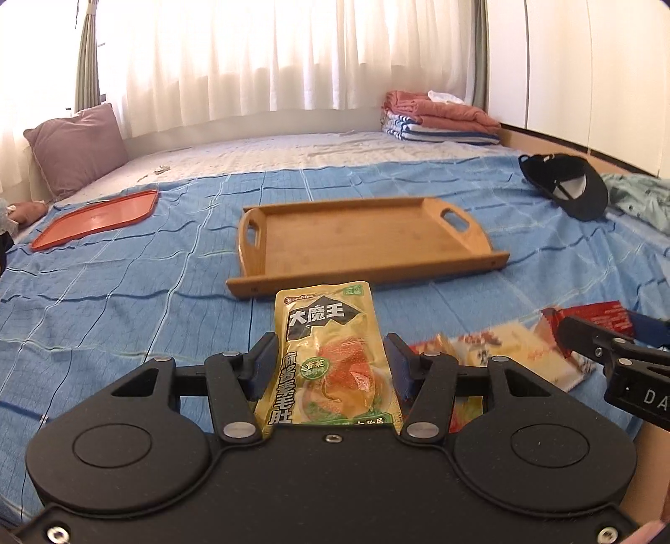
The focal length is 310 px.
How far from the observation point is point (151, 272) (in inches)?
15.32

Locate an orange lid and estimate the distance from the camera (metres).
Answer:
[96, 217], 0.621 metres

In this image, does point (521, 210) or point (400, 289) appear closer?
point (400, 289)

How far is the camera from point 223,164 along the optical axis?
1.034 m

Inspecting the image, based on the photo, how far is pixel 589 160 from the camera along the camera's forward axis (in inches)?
35.02

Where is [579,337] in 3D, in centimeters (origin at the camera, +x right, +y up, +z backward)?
(13.4, -4.0, -12.8)

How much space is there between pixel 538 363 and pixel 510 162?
95.9cm

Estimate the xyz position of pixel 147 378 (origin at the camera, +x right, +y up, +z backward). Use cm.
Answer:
(-5.8, -3.5, -8.0)

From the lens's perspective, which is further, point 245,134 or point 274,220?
point 245,134

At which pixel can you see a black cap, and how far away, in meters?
[565,183], 0.705 meters

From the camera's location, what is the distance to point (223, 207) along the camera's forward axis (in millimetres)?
597

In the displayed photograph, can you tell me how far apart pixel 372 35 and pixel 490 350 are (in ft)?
5.856

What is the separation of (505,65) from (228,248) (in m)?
1.665

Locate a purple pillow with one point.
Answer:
(75, 146)

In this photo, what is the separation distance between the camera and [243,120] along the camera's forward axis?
1.517 metres

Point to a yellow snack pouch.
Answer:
(331, 334)

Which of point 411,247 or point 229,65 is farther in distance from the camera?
point 229,65

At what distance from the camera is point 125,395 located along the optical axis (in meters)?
0.071

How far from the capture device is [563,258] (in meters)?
0.414

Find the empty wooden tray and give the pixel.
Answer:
(359, 239)

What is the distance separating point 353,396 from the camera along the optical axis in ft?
0.387

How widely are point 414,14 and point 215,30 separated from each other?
1.120 meters

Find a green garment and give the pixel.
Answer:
[640, 196]
